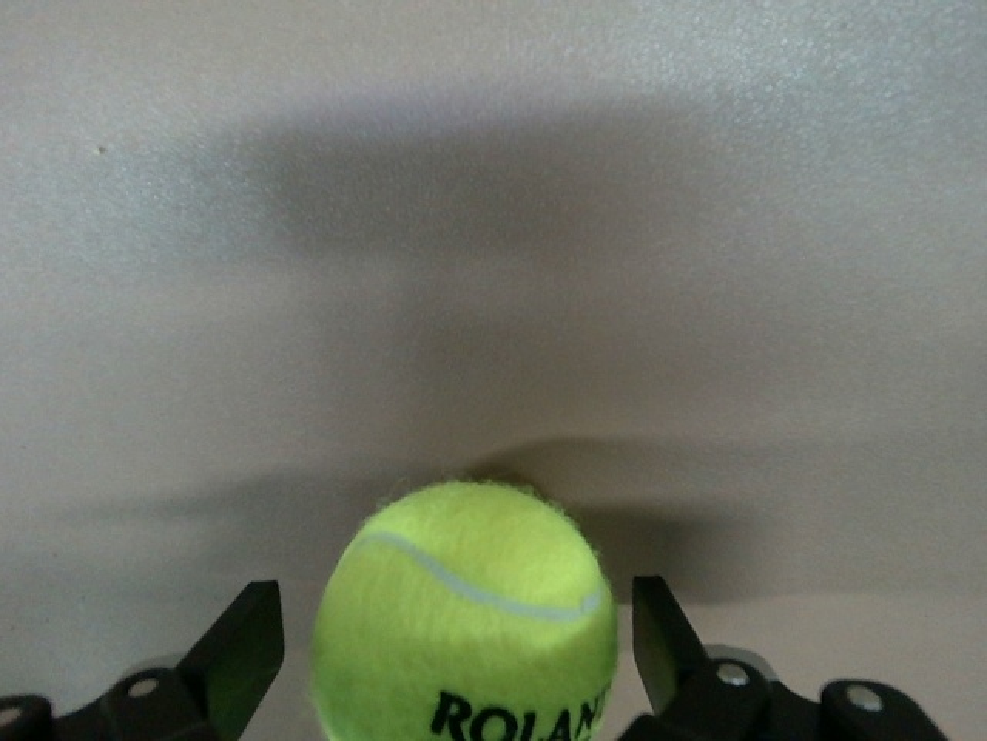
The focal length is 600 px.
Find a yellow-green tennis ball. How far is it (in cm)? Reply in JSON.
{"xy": [468, 618], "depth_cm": 11.0}
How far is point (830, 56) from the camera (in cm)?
10.9
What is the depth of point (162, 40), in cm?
12.9
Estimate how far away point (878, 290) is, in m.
0.123
